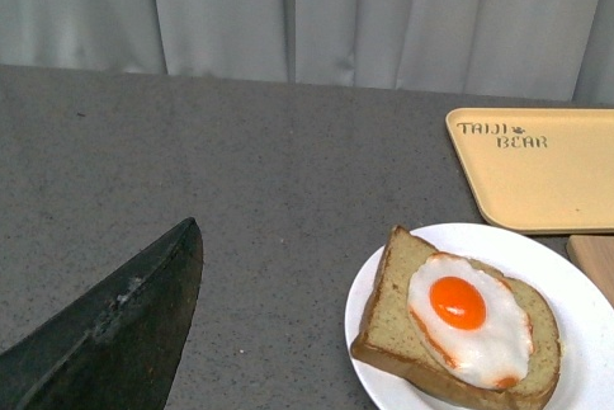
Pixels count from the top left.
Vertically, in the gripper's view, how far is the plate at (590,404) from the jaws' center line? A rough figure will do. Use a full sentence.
On the wrist cam picture, the plate at (590,404) is away from where the fingers aim, vertically, by 0.24m down.
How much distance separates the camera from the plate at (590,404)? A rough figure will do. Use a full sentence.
The range from the camera to the plate at (590,404) is 0.33m.
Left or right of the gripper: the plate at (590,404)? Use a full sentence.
From the hand's current position, the plate at (590,404) is to the right.
